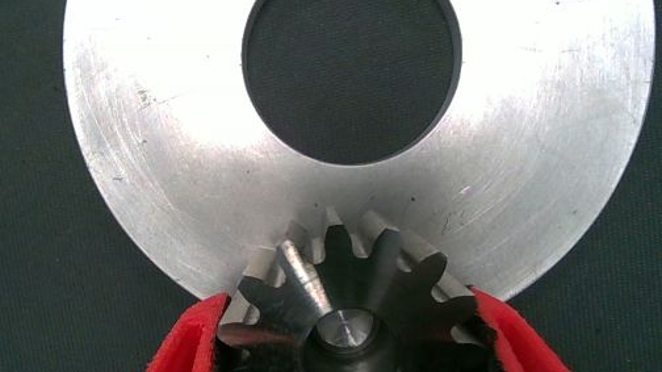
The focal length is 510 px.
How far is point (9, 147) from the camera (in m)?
0.127
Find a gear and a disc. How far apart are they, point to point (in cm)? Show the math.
Gear: at (353, 342), depth ~ 8.6 cm
Disc: at (506, 182), depth ~ 11.7 cm
Difference in the image plane ~ 4.8 cm
Depth difference = 11.7 - 8.6 = 3.1 cm
Total distance = sqrt(difference in the image plane**2 + depth difference**2) = sqrt(4.8**2 + 3.1**2) = 5.7 cm
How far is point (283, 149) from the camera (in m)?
0.119
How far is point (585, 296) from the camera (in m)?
0.124
